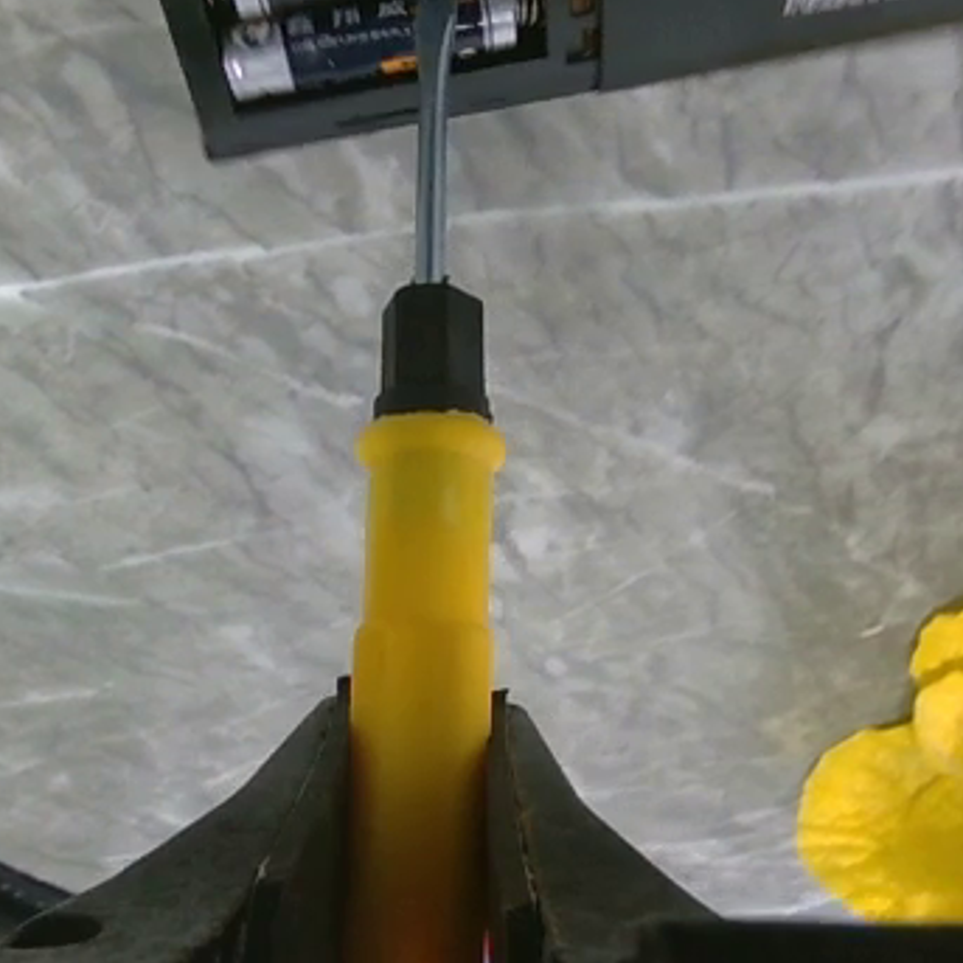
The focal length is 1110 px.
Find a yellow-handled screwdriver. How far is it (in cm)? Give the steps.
Position in the image: (422, 675)
Endpoints: (367, 553), (488, 558)
Size in pixels = √((488 − 367)² + (558 − 553)²) = 121 px
True size ≈ 1.4 cm
Depth = focal length × true size ÷ size in pixels = 1110 × 1.4 ÷ 121 = 12.8 cm
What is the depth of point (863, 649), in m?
0.334
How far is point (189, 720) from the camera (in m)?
0.308
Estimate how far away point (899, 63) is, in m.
0.183
